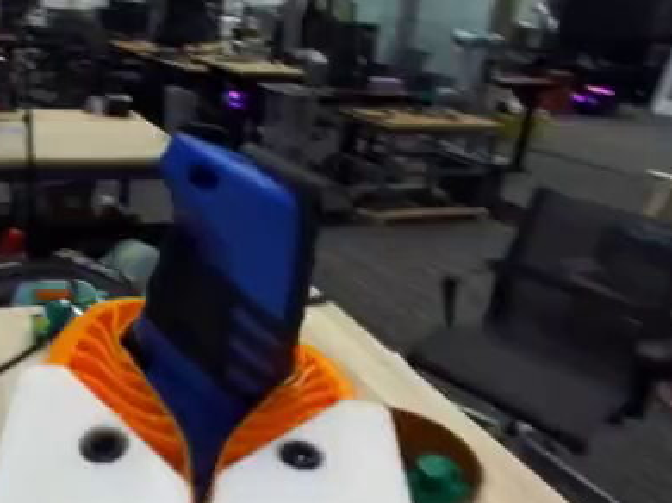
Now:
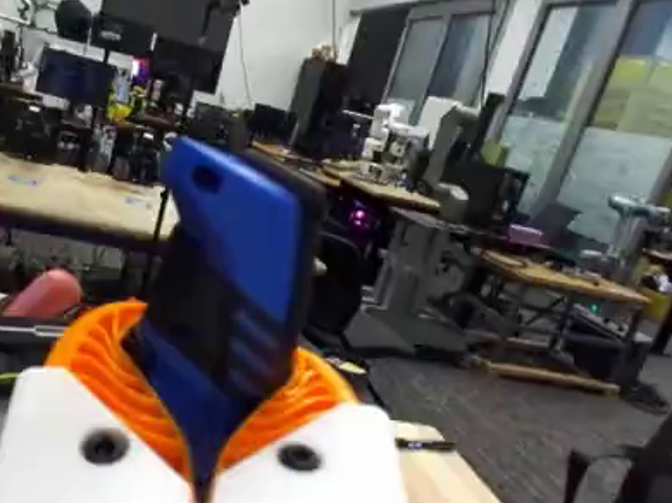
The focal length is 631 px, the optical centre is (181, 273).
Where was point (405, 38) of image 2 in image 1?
out of view
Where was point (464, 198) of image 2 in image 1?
[324, 61]
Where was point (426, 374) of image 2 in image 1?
[323, 237]
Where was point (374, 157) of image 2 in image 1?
[234, 35]
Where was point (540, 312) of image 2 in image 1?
[411, 156]
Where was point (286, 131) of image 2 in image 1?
[144, 23]
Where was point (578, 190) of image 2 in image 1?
[426, 31]
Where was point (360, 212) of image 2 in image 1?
[233, 93]
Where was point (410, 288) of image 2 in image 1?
[293, 160]
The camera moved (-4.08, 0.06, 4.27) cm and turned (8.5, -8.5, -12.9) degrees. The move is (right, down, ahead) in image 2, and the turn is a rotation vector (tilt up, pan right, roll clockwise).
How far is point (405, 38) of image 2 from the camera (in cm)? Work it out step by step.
Same point in image 1: out of view, so can't triangulate
Depth by eye ≈ 586.2 cm
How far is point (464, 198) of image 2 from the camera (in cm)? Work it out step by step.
Same point in image 1: (324, 61)
Lens distortion: small
Corrected for the turn = (324, 61) rotated by (-8.5, 8.5, 12.9) degrees = (454, 200)
Disparity in x = 454 - 464 = -10 px
Pixels from centre = 454 - 181 = 273 px
Depth = (focal length * move right - pixels from centre * move ahead) / disparity = (631 * (-4.08) - 273 * 4.27) / (-10) = (-2574.48 - 1165.71) / (-10) = -3740.19 / (-10) = 374.0 cm
